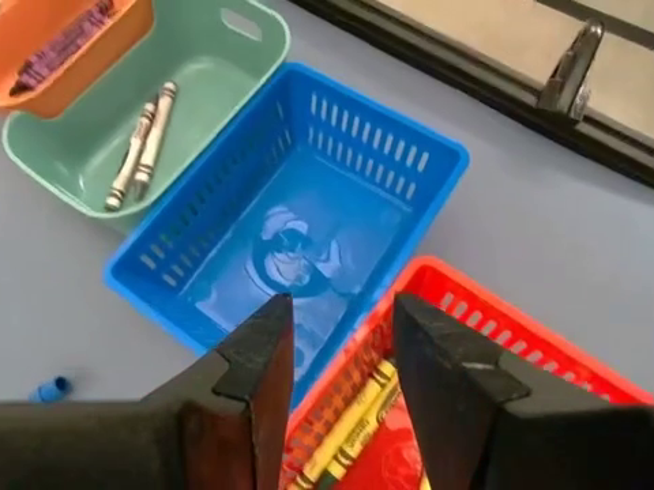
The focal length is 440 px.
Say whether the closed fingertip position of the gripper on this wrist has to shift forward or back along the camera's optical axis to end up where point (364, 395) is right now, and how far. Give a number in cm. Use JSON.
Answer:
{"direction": "forward", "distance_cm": 10.8}

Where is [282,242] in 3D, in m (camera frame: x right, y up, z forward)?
(-0.026, 0.001, 0.260)

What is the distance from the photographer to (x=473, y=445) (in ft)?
0.223

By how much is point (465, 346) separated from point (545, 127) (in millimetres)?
253

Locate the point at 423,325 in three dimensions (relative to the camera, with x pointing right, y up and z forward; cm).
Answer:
(1.8, -1.5, 8.6)

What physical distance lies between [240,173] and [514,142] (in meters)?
0.174

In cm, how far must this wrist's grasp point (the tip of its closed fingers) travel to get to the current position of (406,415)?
13.4

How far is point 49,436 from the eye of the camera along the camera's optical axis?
0.111ft

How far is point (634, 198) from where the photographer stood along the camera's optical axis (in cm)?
27.1

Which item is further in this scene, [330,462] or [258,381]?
[330,462]

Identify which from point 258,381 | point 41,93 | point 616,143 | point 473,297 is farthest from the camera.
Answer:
point 616,143

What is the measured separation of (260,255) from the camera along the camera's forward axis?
25.8cm

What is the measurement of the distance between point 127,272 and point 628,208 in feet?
0.920

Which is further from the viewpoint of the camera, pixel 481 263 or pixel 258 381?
pixel 481 263

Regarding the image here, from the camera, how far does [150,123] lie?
0.941ft

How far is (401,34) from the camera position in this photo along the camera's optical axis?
1.002 ft

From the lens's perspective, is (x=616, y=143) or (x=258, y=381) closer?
(x=258, y=381)

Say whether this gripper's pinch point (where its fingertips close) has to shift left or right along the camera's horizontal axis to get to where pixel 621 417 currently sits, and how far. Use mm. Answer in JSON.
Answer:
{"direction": "right", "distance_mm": 22}

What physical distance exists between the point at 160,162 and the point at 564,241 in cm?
25.0

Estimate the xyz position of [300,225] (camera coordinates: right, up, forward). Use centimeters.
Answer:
(-1.6, 1.2, 26.5)

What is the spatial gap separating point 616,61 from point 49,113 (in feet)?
5.497

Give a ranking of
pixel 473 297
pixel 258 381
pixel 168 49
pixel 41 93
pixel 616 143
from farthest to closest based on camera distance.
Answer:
1. pixel 168 49
2. pixel 616 143
3. pixel 41 93
4. pixel 473 297
5. pixel 258 381

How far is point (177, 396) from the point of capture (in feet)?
0.195

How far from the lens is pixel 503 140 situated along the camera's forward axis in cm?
28.9

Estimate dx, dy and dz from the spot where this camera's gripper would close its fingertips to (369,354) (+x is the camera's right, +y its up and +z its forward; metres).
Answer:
(0.015, -0.032, 0.094)

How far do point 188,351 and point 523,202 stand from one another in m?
0.213

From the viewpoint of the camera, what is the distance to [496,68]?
29.2cm
